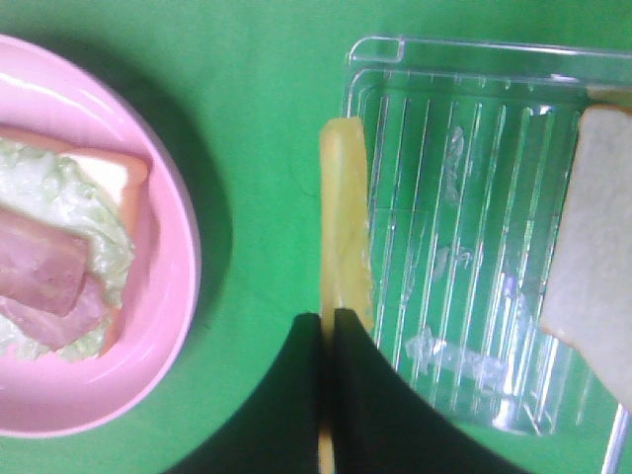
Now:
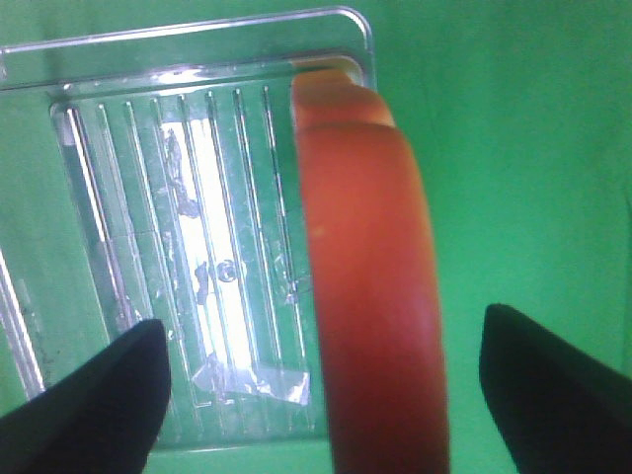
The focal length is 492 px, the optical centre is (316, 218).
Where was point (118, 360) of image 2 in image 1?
on the gripper
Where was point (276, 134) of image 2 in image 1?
[549, 151]
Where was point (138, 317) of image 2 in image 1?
[376, 280]
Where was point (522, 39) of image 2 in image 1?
out of view
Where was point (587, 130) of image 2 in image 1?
out of view
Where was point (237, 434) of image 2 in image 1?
hidden
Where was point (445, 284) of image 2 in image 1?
out of view
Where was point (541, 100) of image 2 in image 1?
out of view
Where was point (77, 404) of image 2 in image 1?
on the gripper
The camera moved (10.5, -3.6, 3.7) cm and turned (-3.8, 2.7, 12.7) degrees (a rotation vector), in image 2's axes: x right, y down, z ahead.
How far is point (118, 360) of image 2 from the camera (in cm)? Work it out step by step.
Match in image 1: it moves with the camera, so can't triangulate
Depth ≈ 9.3 cm
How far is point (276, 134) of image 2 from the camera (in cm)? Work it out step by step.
Match in image 1: (549, 151)
Lens distortion: small
Without the rotation = (549, 151) rotated by (3.8, -2.7, -12.7) degrees = (501, 72)
Parallax in x = 501 − 276 = 225 px
Pixels from centre = 501 − 316 = 185 px
Depth = (focal length × move right − pixels from centre × move ahead) ÷ parallax = (492 × 10.5 − 185 × 3.7) ÷ 225 = (5166 − 684.5) ÷ 225 = 4481.5 ÷ 225 = 19.9 cm
